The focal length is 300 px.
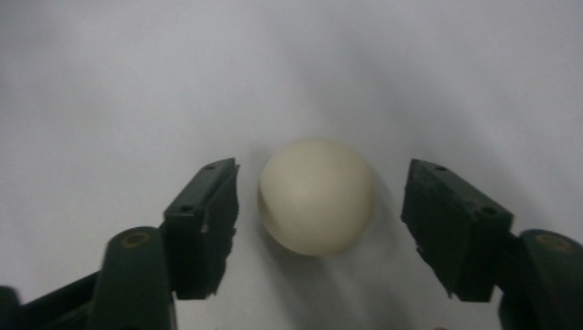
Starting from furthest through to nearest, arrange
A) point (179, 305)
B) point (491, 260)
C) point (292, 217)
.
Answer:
point (179, 305)
point (292, 217)
point (491, 260)

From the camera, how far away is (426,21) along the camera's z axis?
0.136 m

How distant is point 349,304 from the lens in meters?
0.118

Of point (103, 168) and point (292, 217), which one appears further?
point (103, 168)

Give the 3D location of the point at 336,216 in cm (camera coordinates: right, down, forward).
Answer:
(1.3, 1.5, 8.7)

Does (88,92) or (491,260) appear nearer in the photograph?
(491,260)

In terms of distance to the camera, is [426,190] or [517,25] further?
[517,25]

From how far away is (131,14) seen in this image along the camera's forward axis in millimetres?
141

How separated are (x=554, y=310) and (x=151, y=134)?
138 mm

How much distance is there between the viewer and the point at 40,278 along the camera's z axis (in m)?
0.123

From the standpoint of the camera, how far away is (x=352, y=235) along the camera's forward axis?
92 millimetres

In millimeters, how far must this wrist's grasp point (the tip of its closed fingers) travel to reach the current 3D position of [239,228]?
38

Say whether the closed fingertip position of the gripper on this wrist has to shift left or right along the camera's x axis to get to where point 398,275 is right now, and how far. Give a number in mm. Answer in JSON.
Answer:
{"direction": "right", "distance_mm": 34}

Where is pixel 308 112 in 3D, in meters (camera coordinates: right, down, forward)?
(0.008, -0.023, 0.131)

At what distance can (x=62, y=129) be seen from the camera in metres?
0.133

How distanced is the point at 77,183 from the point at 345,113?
120 mm

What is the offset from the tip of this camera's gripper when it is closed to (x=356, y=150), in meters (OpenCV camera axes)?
(0.019, -0.013, 0.015)

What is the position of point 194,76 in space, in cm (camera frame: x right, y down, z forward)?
(-4.4, -4.0, 13.5)

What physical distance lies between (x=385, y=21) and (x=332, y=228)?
4.05 inches

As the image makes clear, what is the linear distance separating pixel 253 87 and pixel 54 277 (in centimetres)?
11.5

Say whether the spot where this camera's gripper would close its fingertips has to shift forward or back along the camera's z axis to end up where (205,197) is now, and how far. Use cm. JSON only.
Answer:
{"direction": "back", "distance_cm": 4.2}

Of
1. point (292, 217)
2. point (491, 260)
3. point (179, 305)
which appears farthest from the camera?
point (179, 305)

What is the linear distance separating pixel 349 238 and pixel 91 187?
11.1cm

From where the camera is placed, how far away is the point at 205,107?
133 mm

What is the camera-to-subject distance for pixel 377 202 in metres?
0.124

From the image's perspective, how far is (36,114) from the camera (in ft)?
0.441

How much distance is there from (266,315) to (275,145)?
6.9 centimetres
